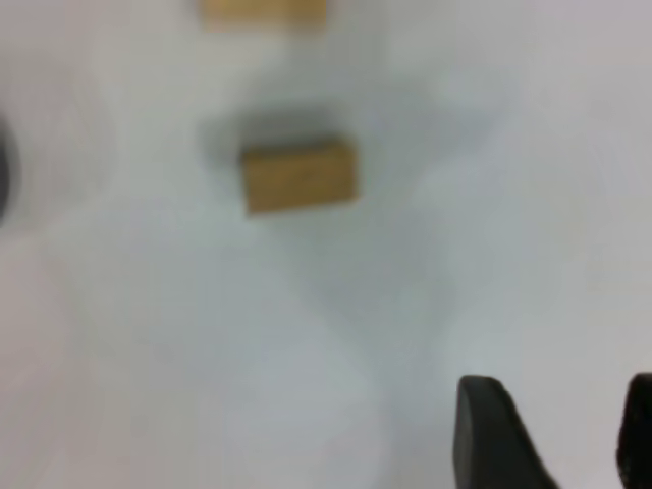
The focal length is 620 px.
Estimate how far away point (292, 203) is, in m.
0.34
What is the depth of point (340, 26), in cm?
32.9
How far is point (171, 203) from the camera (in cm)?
35.3
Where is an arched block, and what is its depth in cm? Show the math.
Location: (297, 176)
Edge pixels: (246, 182), (356, 168)
Size in pixels = √((356 − 246)² + (182 − 168)²) = 111 px
Actual size ≈ 6.0 cm
Depth = focal length × actual size / size in pixels = 620 × 6.0 / 111 = 33.5 cm
